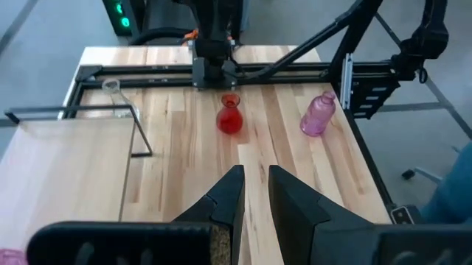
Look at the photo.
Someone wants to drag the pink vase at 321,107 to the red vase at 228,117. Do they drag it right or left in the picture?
left
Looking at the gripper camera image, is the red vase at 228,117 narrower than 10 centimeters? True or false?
True.
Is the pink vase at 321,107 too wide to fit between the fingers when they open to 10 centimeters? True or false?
False.
